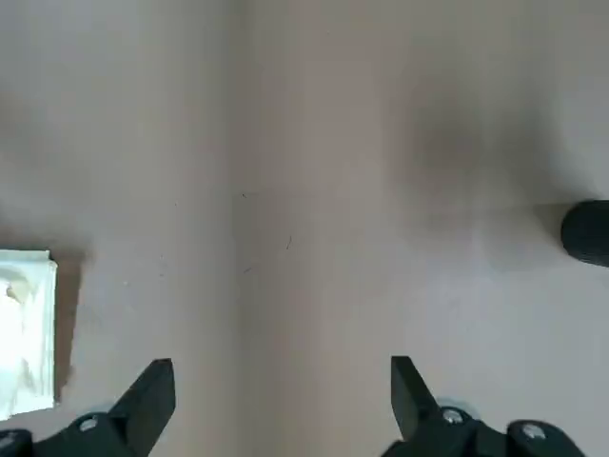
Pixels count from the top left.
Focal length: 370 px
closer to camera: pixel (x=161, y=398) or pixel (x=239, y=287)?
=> Pixel (x=161, y=398)
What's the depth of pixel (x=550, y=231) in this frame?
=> 549mm
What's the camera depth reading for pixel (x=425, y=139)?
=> 539mm
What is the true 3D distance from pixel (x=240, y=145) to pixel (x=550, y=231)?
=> 481mm
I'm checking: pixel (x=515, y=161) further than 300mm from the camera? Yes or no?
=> Yes
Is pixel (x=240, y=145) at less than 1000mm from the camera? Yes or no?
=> Yes
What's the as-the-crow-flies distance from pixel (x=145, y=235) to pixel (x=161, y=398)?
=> 466mm
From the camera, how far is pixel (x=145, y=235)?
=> 551mm
